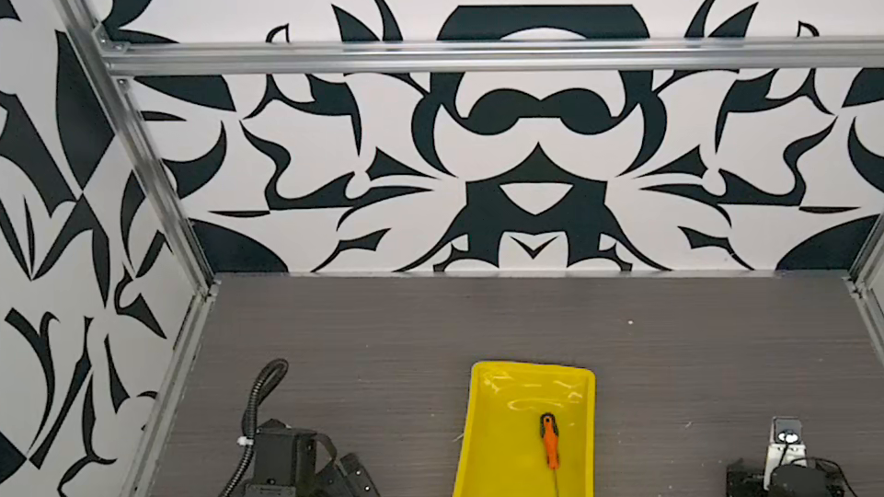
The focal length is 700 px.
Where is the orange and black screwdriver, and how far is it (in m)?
(548, 426), 1.009 m
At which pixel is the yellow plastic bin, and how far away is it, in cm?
(503, 485), 98.9 cm
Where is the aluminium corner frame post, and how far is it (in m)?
(154, 178), 1.094 m
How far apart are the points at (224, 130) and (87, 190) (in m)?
0.213
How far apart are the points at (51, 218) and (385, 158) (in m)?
0.464
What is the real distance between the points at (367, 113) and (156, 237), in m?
0.418
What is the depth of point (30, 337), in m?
0.839
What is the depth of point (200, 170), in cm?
110.9
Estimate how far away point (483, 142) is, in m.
1.083
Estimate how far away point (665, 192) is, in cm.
116.0
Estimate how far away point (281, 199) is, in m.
1.160
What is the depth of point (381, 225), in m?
1.205
